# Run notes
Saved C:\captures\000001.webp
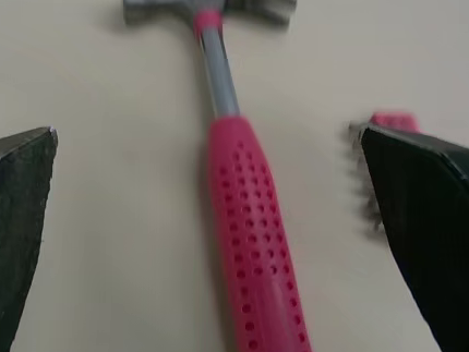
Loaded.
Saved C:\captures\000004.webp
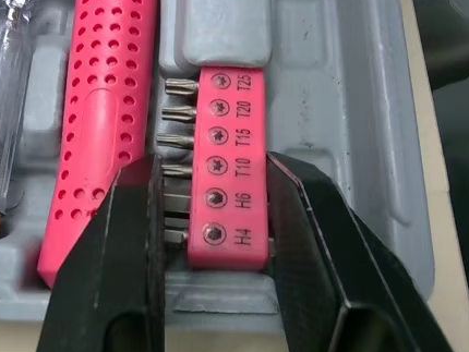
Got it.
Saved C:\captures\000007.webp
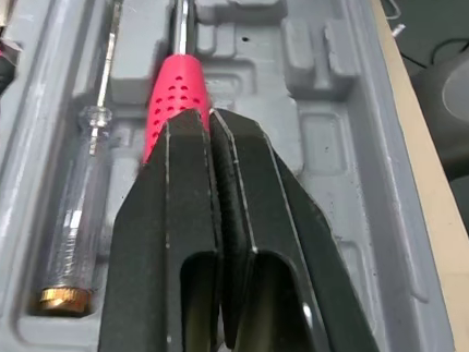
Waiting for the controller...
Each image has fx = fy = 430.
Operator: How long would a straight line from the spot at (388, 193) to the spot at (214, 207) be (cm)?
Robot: 8.5
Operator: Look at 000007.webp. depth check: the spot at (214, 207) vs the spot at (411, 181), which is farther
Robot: spot at (411, 181)
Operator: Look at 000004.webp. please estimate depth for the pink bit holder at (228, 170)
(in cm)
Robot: 9.6
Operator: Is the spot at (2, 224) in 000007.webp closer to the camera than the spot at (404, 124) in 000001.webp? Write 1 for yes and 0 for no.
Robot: 1
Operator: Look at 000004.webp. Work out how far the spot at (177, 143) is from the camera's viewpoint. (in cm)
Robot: 10.4
